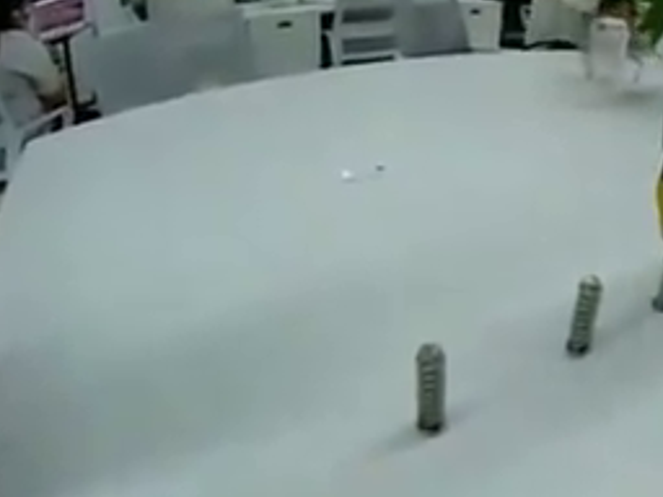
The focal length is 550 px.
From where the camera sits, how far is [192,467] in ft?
0.961

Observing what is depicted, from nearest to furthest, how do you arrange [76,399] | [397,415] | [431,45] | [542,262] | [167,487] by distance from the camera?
[167,487], [397,415], [76,399], [542,262], [431,45]

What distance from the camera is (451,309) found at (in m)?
0.395

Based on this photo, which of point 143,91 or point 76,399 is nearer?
point 76,399

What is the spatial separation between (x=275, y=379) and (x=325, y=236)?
0.187 metres

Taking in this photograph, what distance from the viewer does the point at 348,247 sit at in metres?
0.488

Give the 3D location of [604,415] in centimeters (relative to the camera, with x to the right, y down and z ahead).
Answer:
(15.9, 10.0, 28.4)

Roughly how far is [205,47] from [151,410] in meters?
1.187

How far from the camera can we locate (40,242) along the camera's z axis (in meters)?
0.578

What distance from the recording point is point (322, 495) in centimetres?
26.7

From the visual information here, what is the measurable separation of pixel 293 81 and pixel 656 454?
3.295ft

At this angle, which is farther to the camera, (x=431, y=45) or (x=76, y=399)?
(x=431, y=45)

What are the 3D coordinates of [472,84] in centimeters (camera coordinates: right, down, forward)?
(25.9, -32.3, 101.0)

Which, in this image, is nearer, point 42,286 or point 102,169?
point 42,286

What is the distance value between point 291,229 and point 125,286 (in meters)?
0.167

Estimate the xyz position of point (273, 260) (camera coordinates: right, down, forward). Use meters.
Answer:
(-0.052, 0.010, 0.482)

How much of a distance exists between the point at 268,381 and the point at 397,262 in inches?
6.48

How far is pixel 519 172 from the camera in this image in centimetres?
60.9

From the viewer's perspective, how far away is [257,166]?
26.90 inches

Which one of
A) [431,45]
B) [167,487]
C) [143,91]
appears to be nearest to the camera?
[167,487]

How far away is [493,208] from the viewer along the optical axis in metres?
0.531

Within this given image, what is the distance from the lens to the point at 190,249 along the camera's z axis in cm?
51.5

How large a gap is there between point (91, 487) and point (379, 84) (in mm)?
906
